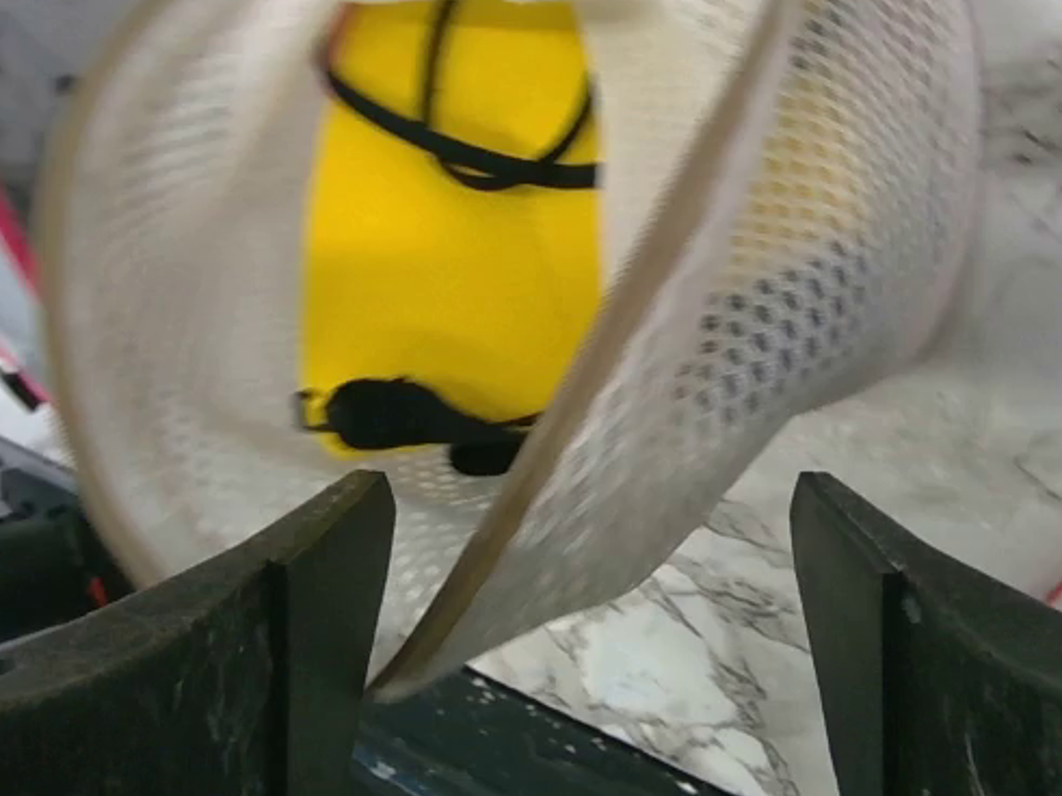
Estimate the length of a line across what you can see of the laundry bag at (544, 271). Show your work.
Real size ~ 18.7 cm
Edge pixels: (37, 271), (957, 271)
Size in pixels = 957 - 37 = 920 px
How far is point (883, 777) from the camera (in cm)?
9.8
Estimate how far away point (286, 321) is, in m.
0.21
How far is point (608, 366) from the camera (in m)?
0.13
